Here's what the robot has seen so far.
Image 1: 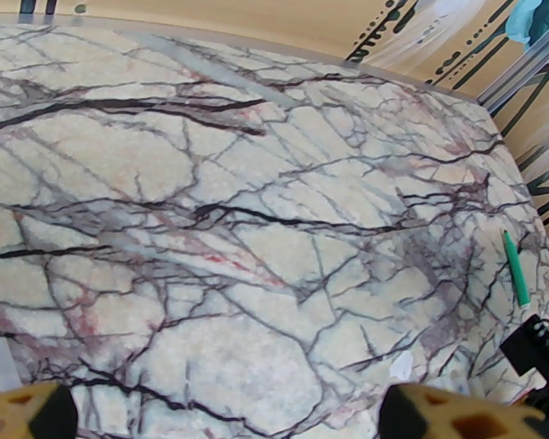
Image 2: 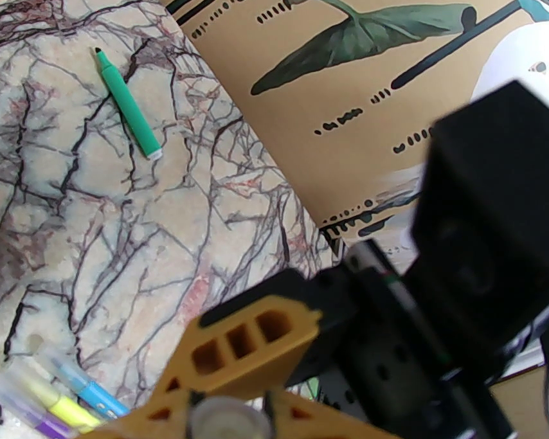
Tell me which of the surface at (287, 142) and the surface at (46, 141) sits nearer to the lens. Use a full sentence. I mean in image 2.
In the depth comparison of the surface at (287, 142) and the surface at (46, 141), the closer one is the surface at (46, 141).
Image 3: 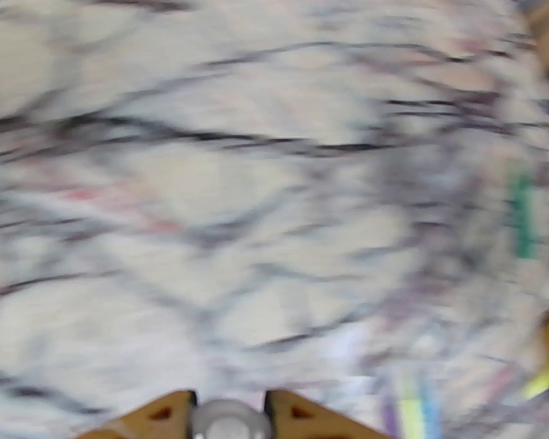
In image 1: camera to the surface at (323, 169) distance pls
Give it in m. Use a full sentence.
The z-distance from the camera to the surface at (323, 169) is 0.424 metres.
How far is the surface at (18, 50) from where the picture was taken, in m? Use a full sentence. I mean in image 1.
The range from the camera to the surface at (18, 50) is 0.306 metres.
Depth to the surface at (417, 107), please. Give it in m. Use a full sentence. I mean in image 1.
Relative to the camera, the surface at (417, 107) sits at a depth of 0.601 metres.
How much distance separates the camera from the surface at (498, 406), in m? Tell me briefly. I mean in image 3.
The surface at (498, 406) sits 0.385 metres from the camera.
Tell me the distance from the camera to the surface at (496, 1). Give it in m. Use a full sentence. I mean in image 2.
The distance between the lens and the surface at (496, 1) is 0.487 metres.
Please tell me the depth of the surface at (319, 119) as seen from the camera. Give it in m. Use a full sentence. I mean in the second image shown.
The surface at (319, 119) appears at a camera distance of 0.638 metres.
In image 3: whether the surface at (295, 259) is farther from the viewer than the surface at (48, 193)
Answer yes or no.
Yes.
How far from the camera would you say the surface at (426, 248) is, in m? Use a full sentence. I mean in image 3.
The distance from the camera to the surface at (426, 248) is 0.341 metres.
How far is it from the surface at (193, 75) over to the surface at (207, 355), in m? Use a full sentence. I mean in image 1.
The surface at (207, 355) lies at a distance from the surface at (193, 75) of about 0.262 metres.
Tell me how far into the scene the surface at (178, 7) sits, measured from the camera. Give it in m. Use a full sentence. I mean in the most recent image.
The surface at (178, 7) has a depth from the camera of 0.257 metres.
